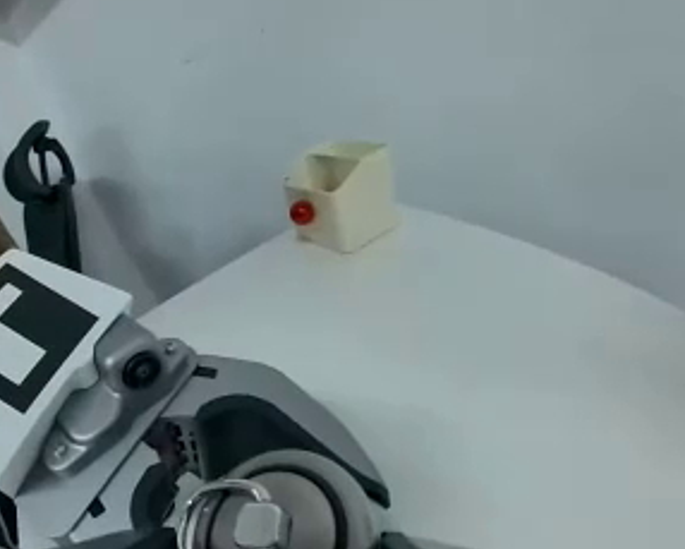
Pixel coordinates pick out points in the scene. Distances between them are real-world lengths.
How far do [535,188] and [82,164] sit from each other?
4.185 ft

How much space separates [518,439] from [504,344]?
0.10 metres

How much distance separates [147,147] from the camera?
900 mm

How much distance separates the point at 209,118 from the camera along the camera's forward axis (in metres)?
0.78

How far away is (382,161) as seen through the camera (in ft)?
1.50

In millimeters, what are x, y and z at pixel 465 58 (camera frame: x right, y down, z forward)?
(198, -343, 554)

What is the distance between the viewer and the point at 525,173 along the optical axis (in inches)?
24.31

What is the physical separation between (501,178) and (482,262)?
0.30m

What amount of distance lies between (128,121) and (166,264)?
0.49m

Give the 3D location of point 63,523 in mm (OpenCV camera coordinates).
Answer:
(-104, 89, 89)

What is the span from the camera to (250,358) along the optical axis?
0.35 meters

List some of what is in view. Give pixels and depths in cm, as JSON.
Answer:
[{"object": "cream box", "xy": [343, 195], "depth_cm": 43.9}]

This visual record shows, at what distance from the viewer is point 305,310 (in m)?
0.40

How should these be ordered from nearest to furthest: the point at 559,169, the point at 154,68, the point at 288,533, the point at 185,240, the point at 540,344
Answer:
the point at 288,533 < the point at 540,344 < the point at 559,169 < the point at 154,68 < the point at 185,240

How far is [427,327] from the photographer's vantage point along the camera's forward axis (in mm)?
346

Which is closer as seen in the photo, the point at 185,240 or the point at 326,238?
the point at 326,238

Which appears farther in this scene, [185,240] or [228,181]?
[185,240]

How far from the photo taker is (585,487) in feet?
0.63
